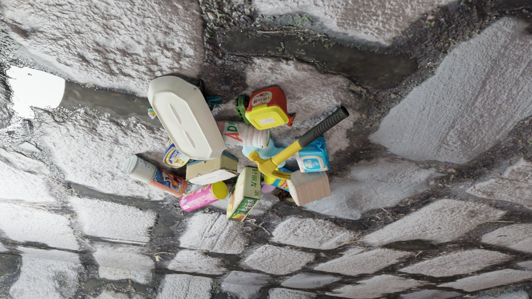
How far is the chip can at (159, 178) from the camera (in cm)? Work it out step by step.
Edge pixels: (125, 162), (184, 191)
Actual size across the view ≈ 22.4 cm
Size in pixels = √((184 − 125)² + (191 − 162)²) = 66 px
Focal length ≈ 380 px
Distance = focal length × actual size / size in pixels = 380 × 22.4 / 66 = 129.0 cm
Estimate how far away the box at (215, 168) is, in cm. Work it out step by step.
Edge pixels: (185, 178), (238, 161)
Actual size across the view ≈ 17.6 cm
Size in pixels = √((238 − 185)² + (178 − 161)²) = 56 px
Distance = focal length × actual size / size in pixels = 380 × 17.6 / 56 = 119.4 cm
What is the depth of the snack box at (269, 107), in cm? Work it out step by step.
Edge pixels: (245, 116), (294, 116)
Actual size across the view ≈ 11.6 cm
Size in pixels = 294 − 245 = 49 px
Distance = focal length × actual size / size in pixels = 380 × 11.6 / 49 = 90.0 cm
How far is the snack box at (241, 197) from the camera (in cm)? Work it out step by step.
Edge pixels: (253, 167), (239, 221)
Actual size across the view ≈ 19.7 cm
Size in pixels = √((253 − 239)² + (221 − 167)²) = 56 px
Distance = focal length × actual size / size in pixels = 380 × 19.7 / 56 = 133.7 cm
